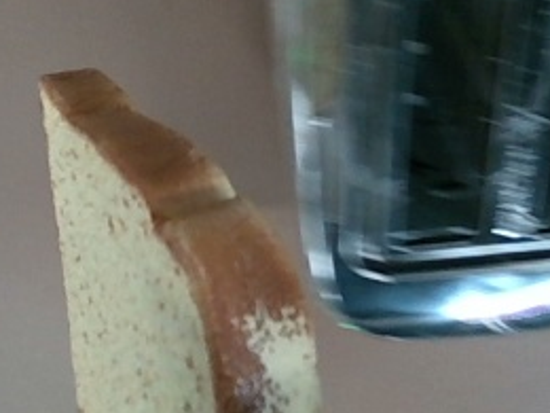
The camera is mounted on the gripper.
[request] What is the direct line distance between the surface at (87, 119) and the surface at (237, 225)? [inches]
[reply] 2.1 inches.
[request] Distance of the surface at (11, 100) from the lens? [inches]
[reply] 18.0 inches.
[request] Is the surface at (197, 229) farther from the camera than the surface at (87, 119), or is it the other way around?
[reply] The surface at (87, 119).
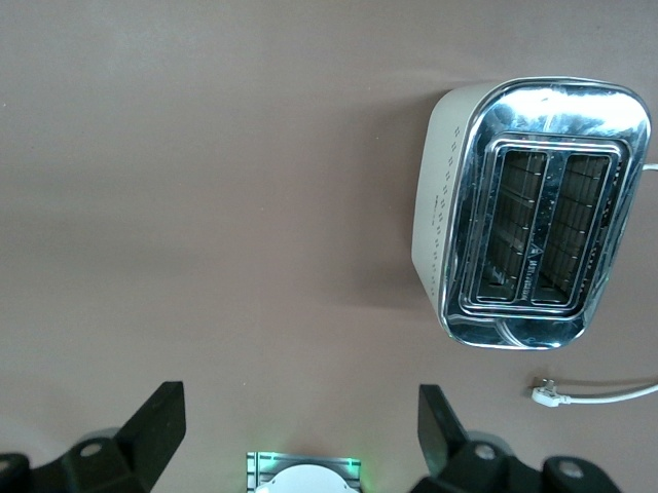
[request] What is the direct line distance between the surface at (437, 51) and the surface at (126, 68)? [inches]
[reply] 14.5 inches.
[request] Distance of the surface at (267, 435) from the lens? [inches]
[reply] 26.0 inches.
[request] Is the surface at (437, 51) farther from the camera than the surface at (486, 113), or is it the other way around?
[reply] The surface at (437, 51).
